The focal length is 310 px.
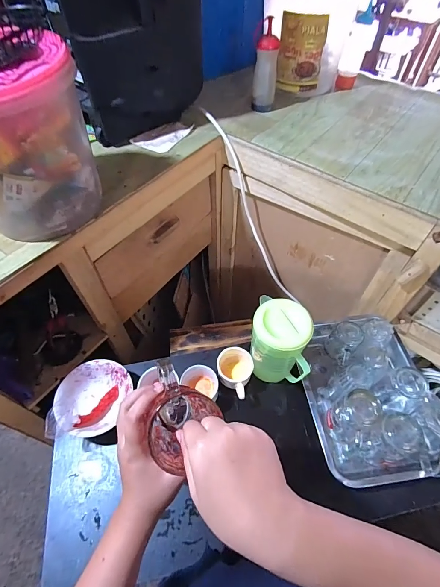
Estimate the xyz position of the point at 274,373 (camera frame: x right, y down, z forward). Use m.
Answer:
(0.118, 0.175, 0.679)

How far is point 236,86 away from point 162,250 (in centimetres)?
51.1

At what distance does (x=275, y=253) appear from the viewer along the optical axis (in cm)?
93.9

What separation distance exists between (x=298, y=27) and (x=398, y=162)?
0.408 metres

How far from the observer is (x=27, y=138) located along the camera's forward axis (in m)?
0.435

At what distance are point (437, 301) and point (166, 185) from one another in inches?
27.75

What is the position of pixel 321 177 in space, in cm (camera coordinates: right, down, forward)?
(22.6, -25.8, 68.9)

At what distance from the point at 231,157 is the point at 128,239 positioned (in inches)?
13.19

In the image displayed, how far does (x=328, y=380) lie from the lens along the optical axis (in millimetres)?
715

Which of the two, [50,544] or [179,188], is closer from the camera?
[50,544]

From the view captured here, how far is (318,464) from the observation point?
2.120 feet

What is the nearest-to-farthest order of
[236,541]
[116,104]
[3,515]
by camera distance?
[236,541] < [116,104] < [3,515]

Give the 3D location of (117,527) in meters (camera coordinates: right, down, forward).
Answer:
(-0.107, 0.245, 0.325)

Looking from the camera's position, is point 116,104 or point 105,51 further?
point 116,104

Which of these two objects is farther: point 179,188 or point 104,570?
point 179,188

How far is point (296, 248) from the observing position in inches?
35.19

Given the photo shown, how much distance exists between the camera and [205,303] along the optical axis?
109.6 centimetres

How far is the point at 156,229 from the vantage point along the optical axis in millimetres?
766

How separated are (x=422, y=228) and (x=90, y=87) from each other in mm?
731

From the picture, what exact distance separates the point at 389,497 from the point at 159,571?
17.33 inches

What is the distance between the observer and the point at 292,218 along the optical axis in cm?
85.5

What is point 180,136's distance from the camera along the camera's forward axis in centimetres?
76.5

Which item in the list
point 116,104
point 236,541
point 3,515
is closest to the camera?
point 236,541
